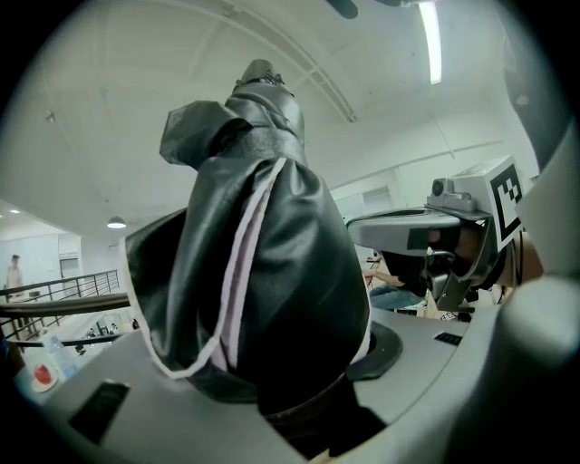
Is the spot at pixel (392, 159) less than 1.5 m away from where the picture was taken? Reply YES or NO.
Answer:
NO
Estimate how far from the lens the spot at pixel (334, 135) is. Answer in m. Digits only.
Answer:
2.61
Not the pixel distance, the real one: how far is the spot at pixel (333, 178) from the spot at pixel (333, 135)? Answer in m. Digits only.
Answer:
1.01
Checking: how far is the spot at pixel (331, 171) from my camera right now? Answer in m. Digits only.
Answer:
2.84
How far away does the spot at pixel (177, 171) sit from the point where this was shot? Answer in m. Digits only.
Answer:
2.86
